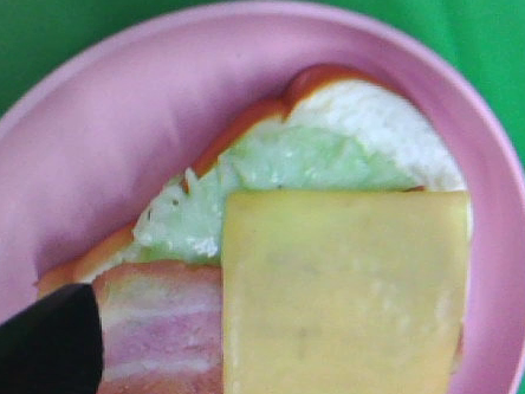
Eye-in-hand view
Which side of the bacon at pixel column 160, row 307 do I nudge, left or right, so it ends up farther from the middle of the image?
=> right
If the bacon were removed, would the number of items to the left of the gripper, from the camera's view, go down?
=> yes
If the image centre were the origin and the x-axis pointed right, would the cheese's x value be negative or positive?
=> positive
A caption banner slides in from one edge of the photo. From which edge, top or bottom, must it come to cover the sandwich before the cheese?
=> top
